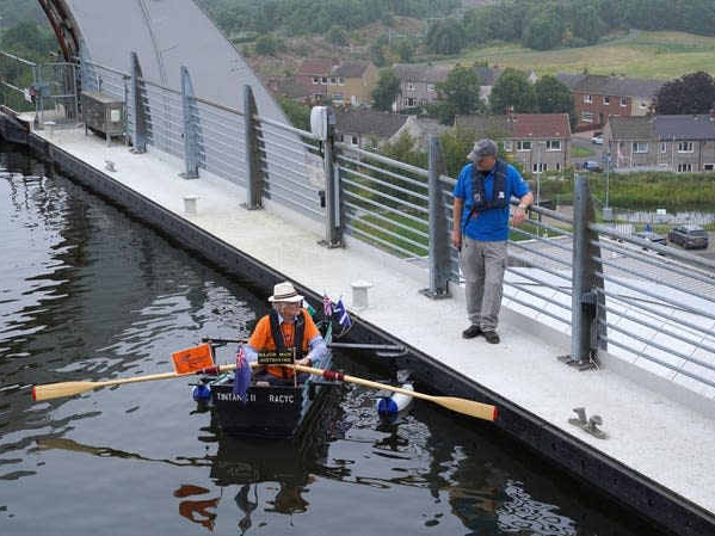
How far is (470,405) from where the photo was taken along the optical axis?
27.2 feet

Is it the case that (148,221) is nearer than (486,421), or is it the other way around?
(486,421)

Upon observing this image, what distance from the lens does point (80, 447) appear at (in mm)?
8600

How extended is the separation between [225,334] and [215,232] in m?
3.12

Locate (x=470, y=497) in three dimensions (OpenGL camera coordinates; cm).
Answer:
(79, -161, -779)

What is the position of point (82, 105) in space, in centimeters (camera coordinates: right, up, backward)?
(-539, 319, -2186)

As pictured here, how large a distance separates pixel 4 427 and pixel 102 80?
14.4 meters

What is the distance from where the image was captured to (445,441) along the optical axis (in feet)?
28.5

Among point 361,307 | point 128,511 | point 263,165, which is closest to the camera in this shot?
point 128,511

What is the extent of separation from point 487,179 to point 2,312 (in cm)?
559

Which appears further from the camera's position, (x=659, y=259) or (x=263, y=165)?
(x=263, y=165)

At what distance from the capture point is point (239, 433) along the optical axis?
8620 mm

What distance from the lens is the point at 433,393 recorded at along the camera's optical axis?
9.42m

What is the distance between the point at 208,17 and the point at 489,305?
18996 millimetres

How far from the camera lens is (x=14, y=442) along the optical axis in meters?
8.66

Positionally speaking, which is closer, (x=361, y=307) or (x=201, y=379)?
(x=201, y=379)

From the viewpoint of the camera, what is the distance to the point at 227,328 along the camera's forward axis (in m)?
11.4

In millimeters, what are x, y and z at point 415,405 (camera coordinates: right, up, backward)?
(489, -1148, -9303)

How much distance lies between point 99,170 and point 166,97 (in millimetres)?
1778

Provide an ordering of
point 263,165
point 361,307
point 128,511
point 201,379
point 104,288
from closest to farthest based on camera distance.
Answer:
point 128,511, point 201,379, point 361,307, point 104,288, point 263,165

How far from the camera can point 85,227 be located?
15.6 m

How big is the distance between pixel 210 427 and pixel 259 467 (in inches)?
31.6

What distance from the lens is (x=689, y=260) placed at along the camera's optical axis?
8.05m
